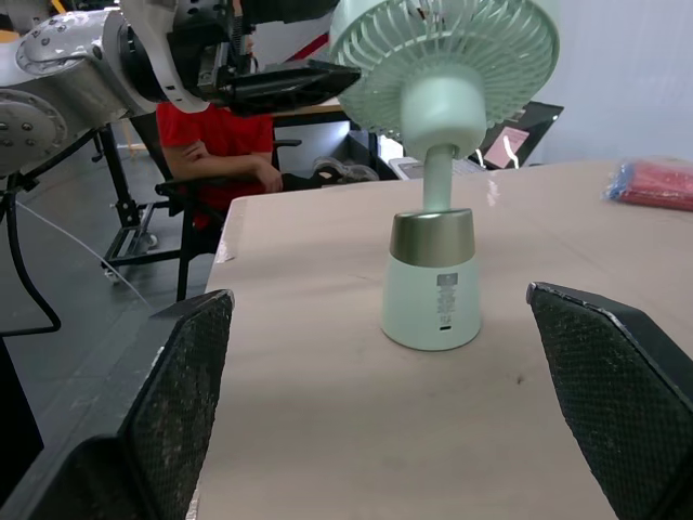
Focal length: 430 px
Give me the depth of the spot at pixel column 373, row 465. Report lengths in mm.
Around 230 mm
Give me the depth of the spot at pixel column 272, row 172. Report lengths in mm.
Around 1259 mm
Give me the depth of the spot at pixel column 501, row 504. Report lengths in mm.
Around 205 mm
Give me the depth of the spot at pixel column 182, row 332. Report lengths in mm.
Around 73 mm
